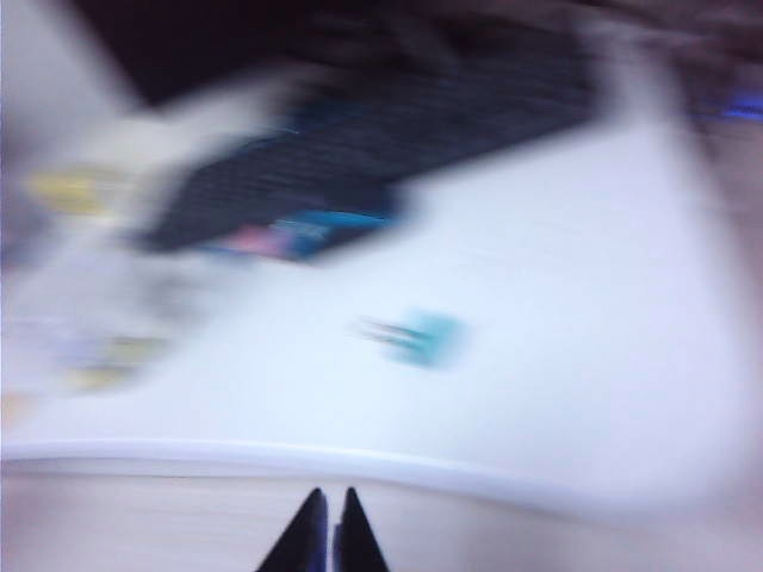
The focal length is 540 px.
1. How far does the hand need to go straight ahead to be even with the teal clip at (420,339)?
I'd say 14.9 cm.
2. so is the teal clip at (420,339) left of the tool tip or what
no
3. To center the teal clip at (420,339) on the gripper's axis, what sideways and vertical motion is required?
You'd move 2.1 cm to the right and 7.9 cm down.
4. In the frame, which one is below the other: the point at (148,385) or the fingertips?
The fingertips appear below the point at (148,385) in the frame.
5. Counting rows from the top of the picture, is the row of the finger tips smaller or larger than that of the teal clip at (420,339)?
The row number is larger for the finger tips.
